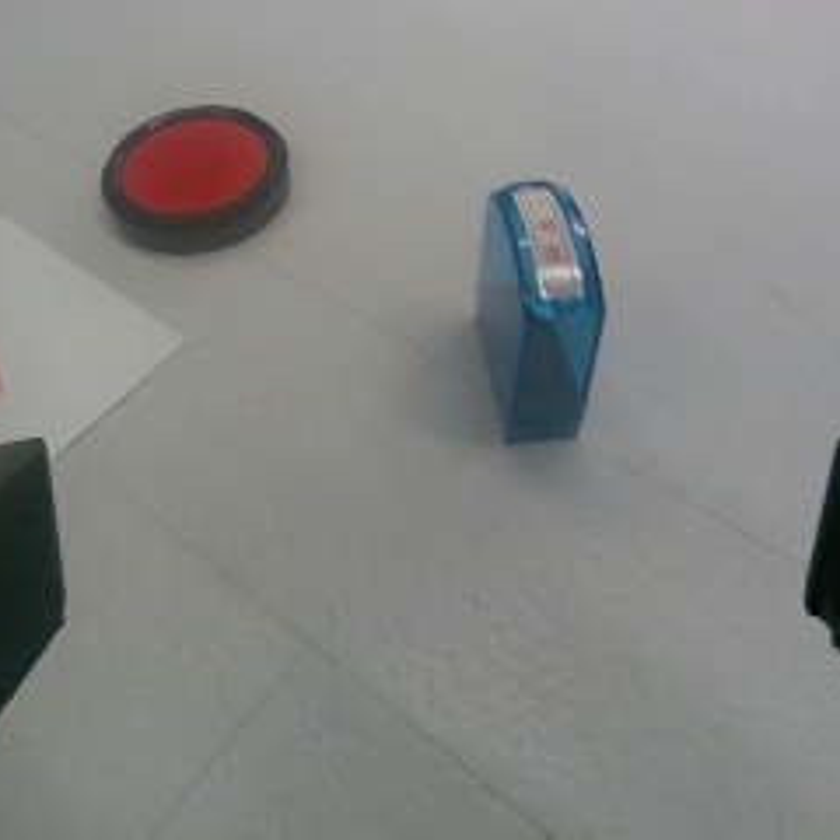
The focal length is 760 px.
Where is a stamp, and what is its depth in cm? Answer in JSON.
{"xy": [540, 313], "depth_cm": 17.7}
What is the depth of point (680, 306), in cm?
24.3
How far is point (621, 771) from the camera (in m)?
0.171
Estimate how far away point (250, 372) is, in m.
0.241
